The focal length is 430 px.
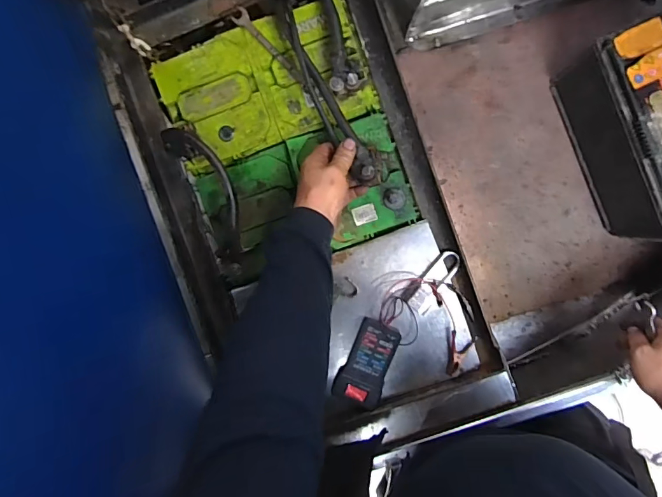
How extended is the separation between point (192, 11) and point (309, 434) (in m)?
0.581

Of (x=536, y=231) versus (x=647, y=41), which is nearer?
(x=647, y=41)

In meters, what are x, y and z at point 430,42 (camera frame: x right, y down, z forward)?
(0.181, -0.370, 0.755)

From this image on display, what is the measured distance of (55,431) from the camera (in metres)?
0.432

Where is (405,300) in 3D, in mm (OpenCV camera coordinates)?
(105, 73, 589)

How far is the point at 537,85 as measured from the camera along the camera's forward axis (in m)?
0.704

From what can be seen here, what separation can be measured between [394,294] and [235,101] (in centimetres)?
35.3

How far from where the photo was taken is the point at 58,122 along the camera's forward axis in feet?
1.593

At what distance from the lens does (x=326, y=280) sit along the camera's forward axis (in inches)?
18.83

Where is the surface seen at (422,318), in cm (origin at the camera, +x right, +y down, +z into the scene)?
(13.1, 10.0, 59.5)

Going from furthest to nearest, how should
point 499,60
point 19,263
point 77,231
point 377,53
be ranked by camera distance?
point 499,60
point 377,53
point 77,231
point 19,263

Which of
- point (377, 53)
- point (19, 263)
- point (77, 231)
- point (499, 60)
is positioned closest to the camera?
point (19, 263)

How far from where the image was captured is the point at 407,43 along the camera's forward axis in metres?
0.762

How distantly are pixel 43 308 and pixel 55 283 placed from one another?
0.027 metres

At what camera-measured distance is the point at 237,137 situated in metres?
0.627

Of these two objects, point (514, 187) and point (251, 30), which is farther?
point (514, 187)

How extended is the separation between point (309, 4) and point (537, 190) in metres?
0.481

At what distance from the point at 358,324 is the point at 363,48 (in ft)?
1.275

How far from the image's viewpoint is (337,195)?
0.521 m

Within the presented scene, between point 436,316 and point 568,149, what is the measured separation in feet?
1.276

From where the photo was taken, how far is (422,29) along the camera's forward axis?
76.0 centimetres

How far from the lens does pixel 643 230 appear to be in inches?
23.58

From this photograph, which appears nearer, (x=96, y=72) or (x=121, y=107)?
(x=96, y=72)
